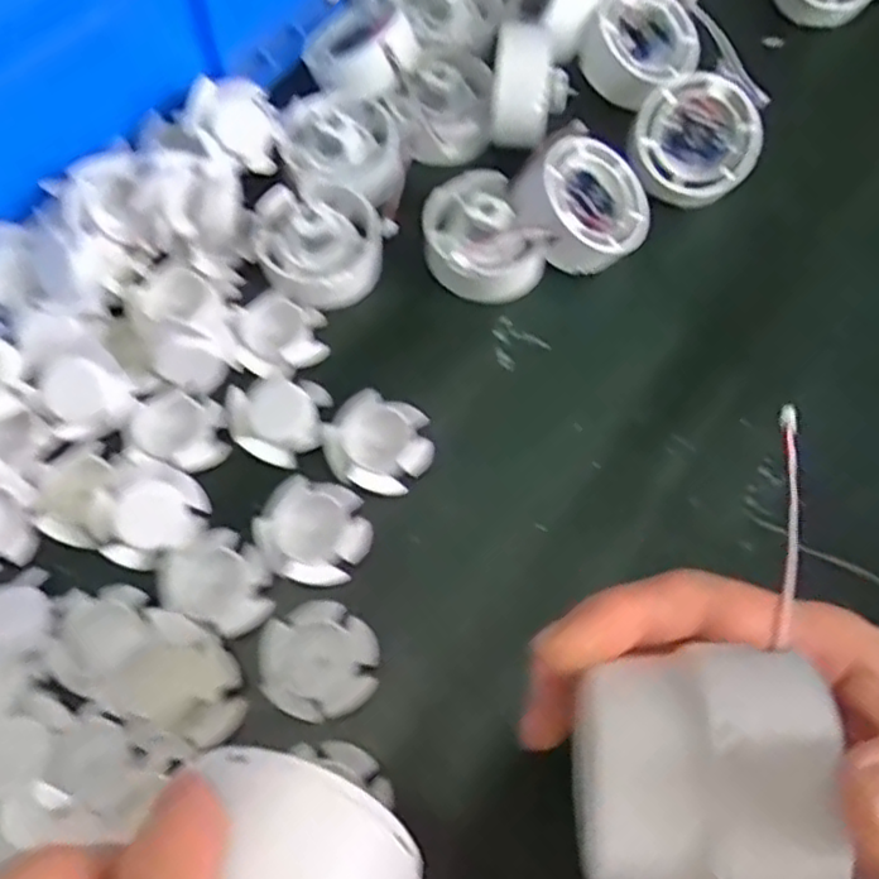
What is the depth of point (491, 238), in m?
0.346
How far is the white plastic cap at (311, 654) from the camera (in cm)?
29.7
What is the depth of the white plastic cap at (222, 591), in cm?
30.9
